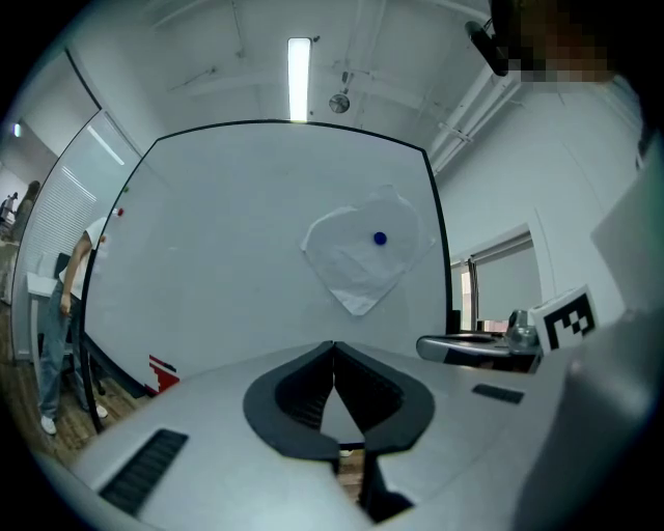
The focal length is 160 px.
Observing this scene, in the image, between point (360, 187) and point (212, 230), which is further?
point (360, 187)

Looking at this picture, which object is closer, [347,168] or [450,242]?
[347,168]

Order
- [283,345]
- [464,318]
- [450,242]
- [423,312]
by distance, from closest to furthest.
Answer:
1. [283,345]
2. [423,312]
3. [464,318]
4. [450,242]

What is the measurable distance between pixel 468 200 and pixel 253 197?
6.862 feet

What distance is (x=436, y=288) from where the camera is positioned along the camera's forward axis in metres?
0.32

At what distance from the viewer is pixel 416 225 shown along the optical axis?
356 mm

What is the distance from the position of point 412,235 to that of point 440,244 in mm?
89

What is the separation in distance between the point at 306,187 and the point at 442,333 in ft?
1.53

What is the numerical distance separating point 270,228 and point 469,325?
2.00 meters

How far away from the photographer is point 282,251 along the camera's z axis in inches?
11.91

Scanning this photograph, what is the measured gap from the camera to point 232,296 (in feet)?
0.89

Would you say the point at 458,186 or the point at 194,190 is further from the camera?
the point at 458,186

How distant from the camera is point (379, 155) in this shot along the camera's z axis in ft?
1.34

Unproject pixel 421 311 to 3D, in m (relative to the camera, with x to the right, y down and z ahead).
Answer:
(0.196, 0.099, 0.305)

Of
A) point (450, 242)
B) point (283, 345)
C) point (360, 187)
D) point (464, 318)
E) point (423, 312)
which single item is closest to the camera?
point (283, 345)

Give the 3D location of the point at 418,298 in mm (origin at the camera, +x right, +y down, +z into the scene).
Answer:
(190, 70, 311)

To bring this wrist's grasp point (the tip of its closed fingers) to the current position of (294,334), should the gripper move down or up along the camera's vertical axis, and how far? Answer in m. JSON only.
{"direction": "down", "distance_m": 0.072}

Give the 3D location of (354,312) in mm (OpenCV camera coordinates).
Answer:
(44, 89, 289)

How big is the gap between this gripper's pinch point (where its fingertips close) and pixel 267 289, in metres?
0.21

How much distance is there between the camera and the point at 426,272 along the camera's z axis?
0.33 m

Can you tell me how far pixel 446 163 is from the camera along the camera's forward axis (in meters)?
1.41

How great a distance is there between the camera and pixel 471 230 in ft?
4.33

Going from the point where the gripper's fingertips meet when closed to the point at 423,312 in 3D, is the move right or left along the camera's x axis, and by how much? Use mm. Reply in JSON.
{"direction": "right", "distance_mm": 194}

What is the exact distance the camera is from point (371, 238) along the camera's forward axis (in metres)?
0.33

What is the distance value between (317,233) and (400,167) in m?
0.35

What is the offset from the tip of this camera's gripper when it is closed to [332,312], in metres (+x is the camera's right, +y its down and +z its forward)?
(-0.005, 0.034, 0.175)

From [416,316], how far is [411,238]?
0.18 m
